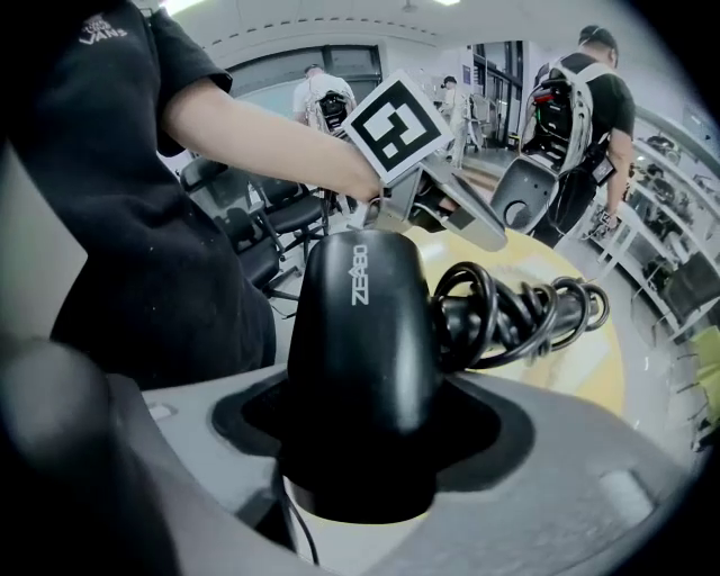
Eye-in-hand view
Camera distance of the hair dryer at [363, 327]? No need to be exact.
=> 87 mm
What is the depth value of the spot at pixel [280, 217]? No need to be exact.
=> 1265 mm
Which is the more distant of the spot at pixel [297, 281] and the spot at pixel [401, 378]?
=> the spot at pixel [297, 281]
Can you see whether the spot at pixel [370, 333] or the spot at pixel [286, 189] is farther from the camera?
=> the spot at pixel [286, 189]
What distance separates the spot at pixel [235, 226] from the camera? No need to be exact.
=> 1010 mm
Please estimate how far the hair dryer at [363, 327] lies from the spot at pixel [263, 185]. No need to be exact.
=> 1769 mm
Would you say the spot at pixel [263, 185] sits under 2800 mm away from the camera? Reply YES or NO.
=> YES
